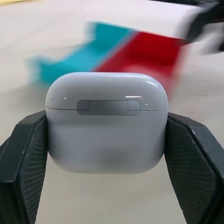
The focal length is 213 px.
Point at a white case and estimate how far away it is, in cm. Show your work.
Pixel: (105, 121)
Edges: (47, 122), (165, 123)
Span in the image = √((165 - 47)² + (123 - 122)²) = 118 px
Real span ≈ 4.9 cm
Distance from the camera = focal length × real span / span in the image = 213 × 4.9 / 118 = 8.8 cm
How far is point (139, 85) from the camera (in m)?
0.085
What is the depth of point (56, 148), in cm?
8.9
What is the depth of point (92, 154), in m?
0.087
